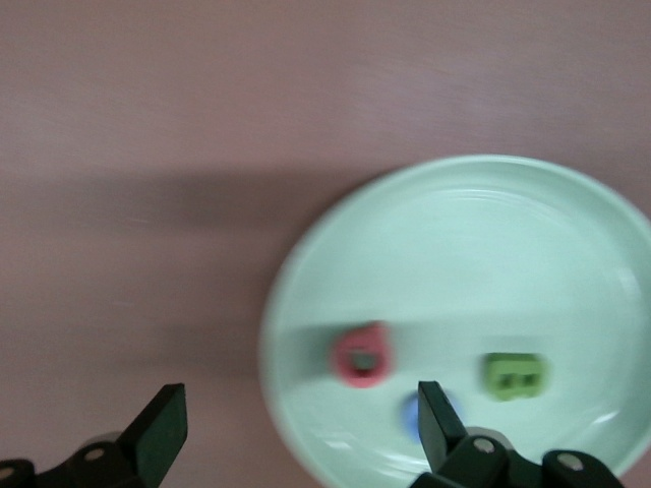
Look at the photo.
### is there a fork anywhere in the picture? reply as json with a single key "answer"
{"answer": "no"}

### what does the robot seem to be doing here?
moving small colorful pieces on or off a plate

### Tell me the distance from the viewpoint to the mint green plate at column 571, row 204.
~178 mm

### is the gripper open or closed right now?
it's open

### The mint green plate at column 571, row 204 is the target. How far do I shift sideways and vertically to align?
right by 122 mm and up by 76 mm

